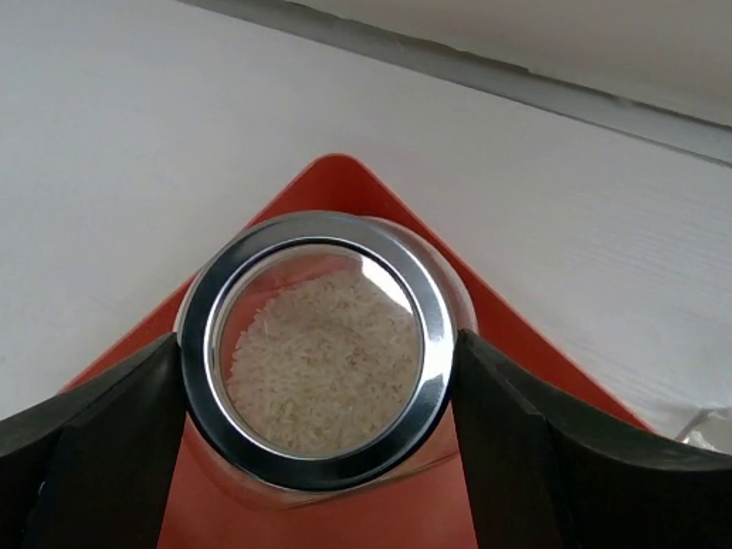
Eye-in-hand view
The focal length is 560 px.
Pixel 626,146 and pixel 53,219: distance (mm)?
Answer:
304 millimeters
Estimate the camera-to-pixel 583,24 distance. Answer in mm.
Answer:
269 millimeters
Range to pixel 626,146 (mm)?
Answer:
283 millimeters
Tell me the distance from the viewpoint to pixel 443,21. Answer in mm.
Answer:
303 millimeters
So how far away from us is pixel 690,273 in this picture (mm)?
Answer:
263 millimeters
